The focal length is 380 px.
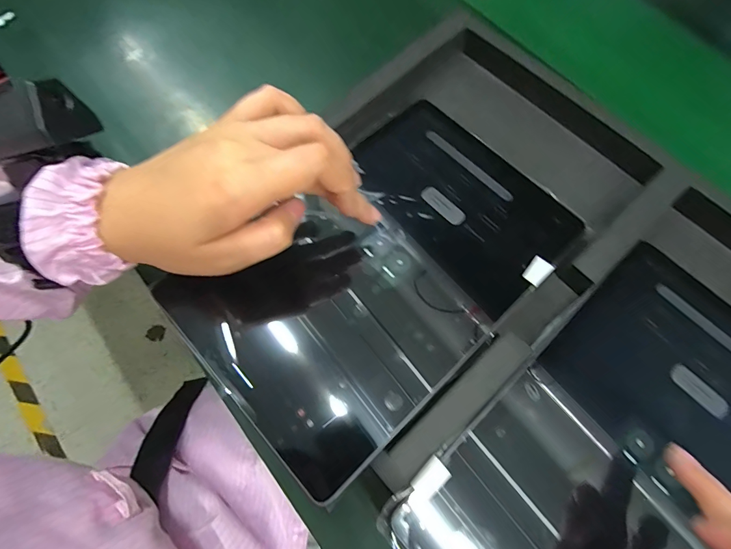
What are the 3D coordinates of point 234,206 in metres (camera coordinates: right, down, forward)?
(-0.060, -0.031, 0.173)

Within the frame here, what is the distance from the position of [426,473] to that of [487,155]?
0.234 metres

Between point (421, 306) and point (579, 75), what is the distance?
0.830 meters

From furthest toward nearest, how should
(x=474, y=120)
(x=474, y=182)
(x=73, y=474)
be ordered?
(x=474, y=120)
(x=474, y=182)
(x=73, y=474)

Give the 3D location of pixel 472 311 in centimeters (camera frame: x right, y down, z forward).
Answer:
(6.9, 2.4, 24.5)

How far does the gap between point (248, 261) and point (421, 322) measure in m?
0.111

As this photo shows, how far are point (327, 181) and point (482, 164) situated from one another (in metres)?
0.167

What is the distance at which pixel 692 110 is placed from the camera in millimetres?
763

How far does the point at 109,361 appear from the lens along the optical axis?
1004 millimetres

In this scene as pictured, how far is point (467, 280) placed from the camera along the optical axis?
0.254 metres

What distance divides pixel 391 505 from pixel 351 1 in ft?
2.194

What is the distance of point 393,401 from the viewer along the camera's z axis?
22.1 centimetres

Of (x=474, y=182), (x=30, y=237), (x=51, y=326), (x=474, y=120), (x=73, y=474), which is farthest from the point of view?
(x=51, y=326)

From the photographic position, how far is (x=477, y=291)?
9.91 inches

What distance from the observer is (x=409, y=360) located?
0.232 m

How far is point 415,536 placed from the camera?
0.648ft

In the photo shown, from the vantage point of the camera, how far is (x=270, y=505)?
33.5 centimetres

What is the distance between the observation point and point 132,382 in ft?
3.252

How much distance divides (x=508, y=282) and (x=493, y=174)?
93 millimetres

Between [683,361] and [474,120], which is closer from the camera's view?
[683,361]

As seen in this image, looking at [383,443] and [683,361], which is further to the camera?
[683,361]

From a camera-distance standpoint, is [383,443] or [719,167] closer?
[383,443]

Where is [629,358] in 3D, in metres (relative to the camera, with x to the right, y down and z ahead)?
(0.168, 0.053, 0.243)
